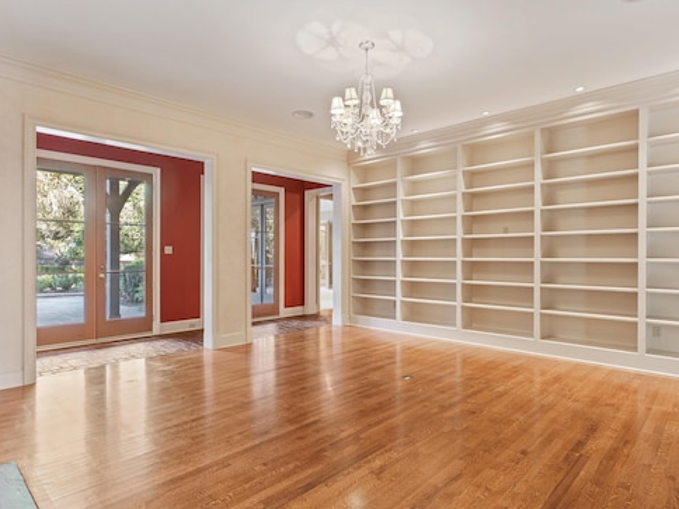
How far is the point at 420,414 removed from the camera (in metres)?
3.08

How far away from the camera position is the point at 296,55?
3.55 metres

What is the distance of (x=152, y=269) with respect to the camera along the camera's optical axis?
6.16 m

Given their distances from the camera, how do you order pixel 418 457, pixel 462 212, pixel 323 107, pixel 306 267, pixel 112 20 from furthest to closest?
pixel 306 267, pixel 462 212, pixel 323 107, pixel 112 20, pixel 418 457

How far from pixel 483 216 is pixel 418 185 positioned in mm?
1197

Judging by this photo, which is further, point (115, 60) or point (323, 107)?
point (323, 107)

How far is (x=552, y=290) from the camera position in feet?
16.8

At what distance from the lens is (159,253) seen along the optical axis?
244 inches

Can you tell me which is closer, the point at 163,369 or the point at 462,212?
the point at 163,369

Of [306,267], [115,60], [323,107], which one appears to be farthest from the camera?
[306,267]

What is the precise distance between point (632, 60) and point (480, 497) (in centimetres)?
384

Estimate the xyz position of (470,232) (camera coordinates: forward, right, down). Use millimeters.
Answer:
(5784, 1809, -308)

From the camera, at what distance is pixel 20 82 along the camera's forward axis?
12.3 ft

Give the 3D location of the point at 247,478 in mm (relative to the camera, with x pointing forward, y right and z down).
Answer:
(2204, -484, 1182)

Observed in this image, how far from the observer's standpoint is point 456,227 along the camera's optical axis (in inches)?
231

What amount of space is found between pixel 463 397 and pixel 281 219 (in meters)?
5.26

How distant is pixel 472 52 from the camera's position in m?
3.54

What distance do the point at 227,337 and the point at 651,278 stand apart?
485 cm

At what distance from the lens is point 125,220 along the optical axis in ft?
19.3

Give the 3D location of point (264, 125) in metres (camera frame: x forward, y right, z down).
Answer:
(5.50, -0.98, -1.68)

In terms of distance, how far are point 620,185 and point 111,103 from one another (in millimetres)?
5476

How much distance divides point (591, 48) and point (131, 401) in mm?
4743

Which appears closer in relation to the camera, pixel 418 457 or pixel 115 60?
pixel 418 457
